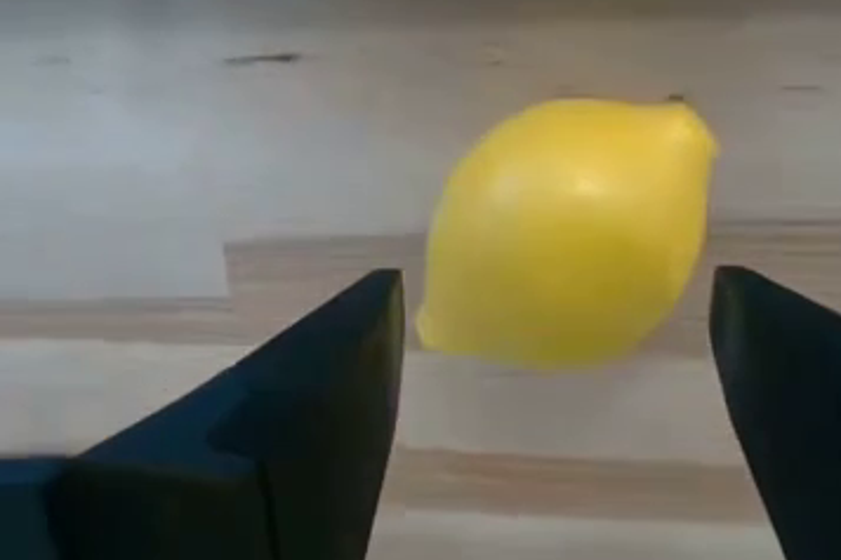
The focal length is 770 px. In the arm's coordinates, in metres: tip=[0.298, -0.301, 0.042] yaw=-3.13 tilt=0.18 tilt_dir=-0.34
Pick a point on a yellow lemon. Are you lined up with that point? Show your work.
Yellow lemon: at (568, 234)
Going straight down, the gripper lands at: (580, 232)
Offset right in the image ≈ -0.002 m
Offset up in the image ≈ -0.001 m
Image right, in the arm's axes = (cos(yaw), sin(yaw)) = (cos(-3.13), sin(-3.13)) = (-1.000, -0.012)
Image up, in the arm's axes = (-sin(yaw), cos(yaw)) = (0.012, -1.000)
Move = offset right * image right + offset up * image up = -0.002 * (-1.000, -0.012) + (-0.001) * (0.012, -1.000) = (0.002, 0.001) m
Target = tip + move = (0.298, -0.301) + (0.002, 0.001) = (0.300, -0.300) m
Length of the move = sqrt(0.002^2 + 0.001^2) = 0.002 m
Lined up (within 0.02 m)? 0.002 < 0.02, so yes
